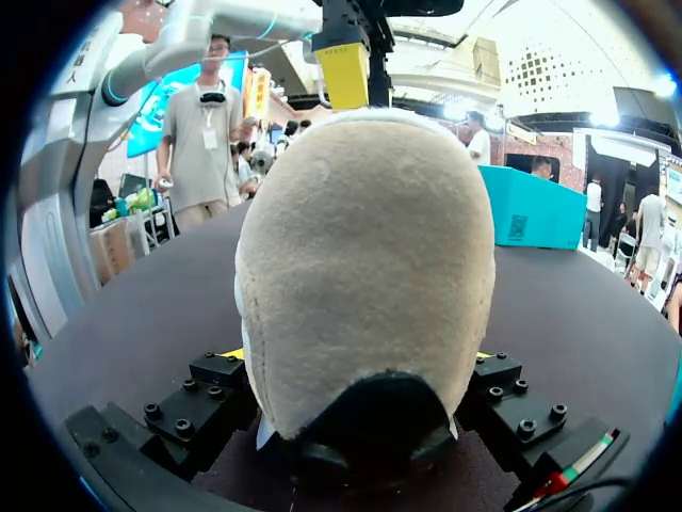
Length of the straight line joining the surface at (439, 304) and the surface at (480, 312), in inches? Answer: Between the surface at (439, 304) and the surface at (480, 312), the distance is 0.6 inches.
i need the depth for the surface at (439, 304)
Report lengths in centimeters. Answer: The depth of the surface at (439, 304) is 4.7 centimeters.
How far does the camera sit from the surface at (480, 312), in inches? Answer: From the viewpoint of this photo, the surface at (480, 312) is 2.0 inches away.
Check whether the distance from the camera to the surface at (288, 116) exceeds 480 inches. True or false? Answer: False.
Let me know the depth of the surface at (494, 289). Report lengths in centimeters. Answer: The range from the camera to the surface at (494, 289) is 21.2 centimeters.
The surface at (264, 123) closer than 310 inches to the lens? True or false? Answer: True.
